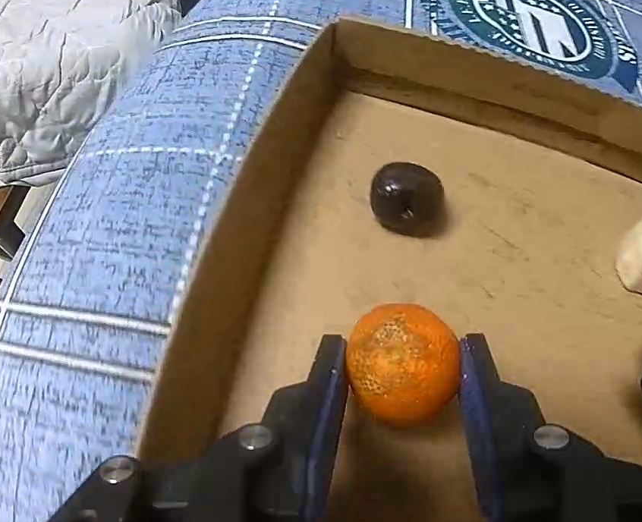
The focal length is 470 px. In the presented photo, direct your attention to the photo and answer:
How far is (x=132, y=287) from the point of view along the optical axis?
14.1 cm

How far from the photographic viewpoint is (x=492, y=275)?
6.17 inches

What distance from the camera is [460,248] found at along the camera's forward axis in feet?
0.528

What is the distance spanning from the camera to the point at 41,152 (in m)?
0.467

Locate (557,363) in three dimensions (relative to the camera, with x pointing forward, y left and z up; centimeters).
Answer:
(14.3, -8.0, -3.7)

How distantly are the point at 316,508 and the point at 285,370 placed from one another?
6.7 cm

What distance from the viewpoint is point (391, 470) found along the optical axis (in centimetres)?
12.6

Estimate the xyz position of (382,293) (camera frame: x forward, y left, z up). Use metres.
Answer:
(0.151, -0.020, -0.011)

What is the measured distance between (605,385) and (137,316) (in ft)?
0.523

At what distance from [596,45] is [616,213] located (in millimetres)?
141

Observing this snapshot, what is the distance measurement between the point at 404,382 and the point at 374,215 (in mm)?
72

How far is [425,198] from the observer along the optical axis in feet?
0.493

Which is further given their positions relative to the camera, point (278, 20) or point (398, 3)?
point (398, 3)

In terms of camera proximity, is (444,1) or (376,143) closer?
(376,143)

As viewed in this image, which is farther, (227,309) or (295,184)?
(295,184)

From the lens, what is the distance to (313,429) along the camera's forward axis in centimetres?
8.8

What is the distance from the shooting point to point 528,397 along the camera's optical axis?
3.48 inches
